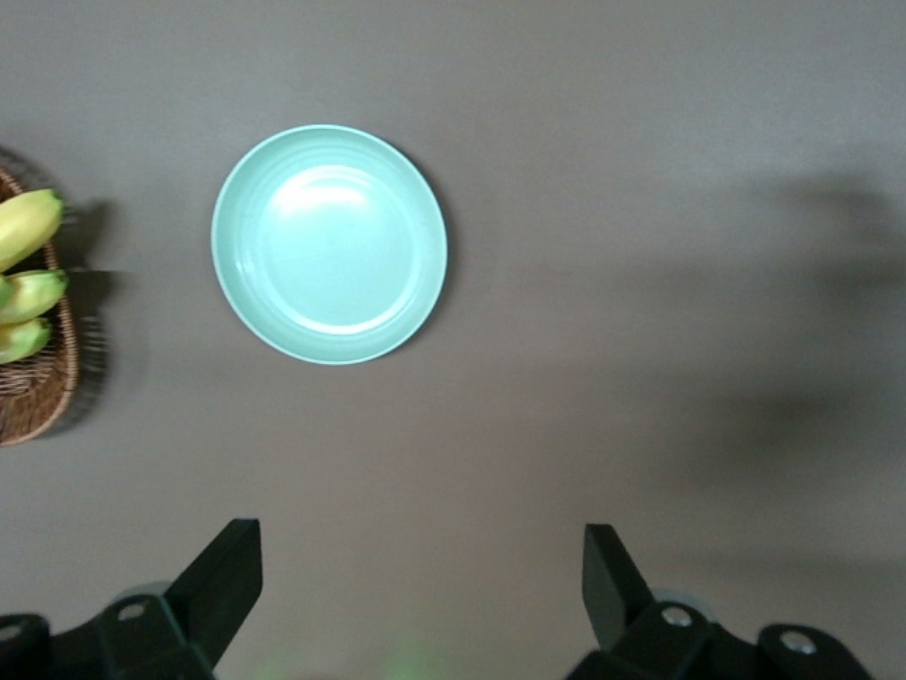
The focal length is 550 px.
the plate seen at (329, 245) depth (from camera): 47.9 cm
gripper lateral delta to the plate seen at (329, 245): left 10.2 cm
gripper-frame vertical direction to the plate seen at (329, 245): up
